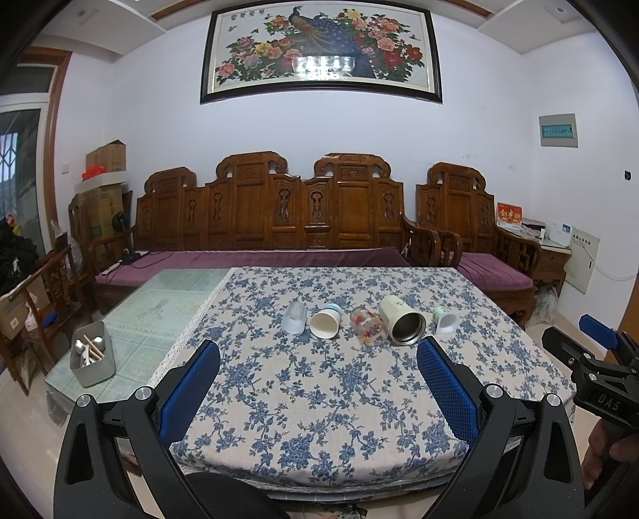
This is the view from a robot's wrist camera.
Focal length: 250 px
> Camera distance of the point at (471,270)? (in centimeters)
119.3cm
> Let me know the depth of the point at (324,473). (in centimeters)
27.3cm
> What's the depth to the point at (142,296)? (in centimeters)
76.4cm
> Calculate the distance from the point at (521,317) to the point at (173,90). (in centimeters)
310.5cm
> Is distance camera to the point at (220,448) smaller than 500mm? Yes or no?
yes
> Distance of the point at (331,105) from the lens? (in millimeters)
1435mm
